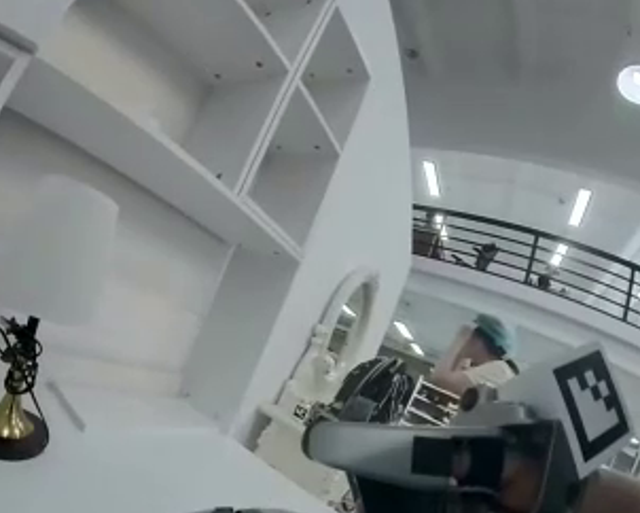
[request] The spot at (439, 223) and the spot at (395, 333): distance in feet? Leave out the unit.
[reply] 5.8
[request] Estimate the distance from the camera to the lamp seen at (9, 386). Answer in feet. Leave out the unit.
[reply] 0.9
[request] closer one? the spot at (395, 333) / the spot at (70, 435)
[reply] spot at (70, 435)
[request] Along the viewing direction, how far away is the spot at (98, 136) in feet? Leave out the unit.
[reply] 1.6
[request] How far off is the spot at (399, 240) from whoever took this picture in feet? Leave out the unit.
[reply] 7.4
